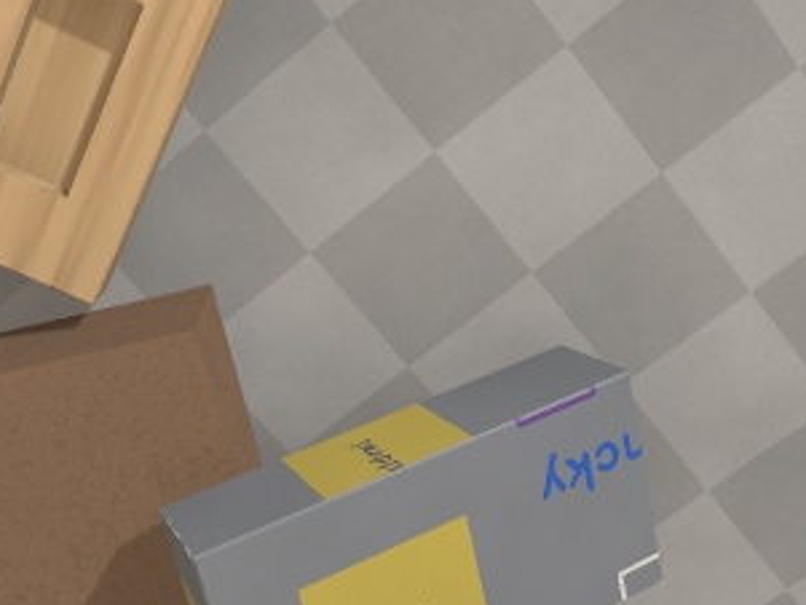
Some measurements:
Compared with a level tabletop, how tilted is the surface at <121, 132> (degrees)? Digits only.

0

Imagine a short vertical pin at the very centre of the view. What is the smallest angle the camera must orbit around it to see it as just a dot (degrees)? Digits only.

18

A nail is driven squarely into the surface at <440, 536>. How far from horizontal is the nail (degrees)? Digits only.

67

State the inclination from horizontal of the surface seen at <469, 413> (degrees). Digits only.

90

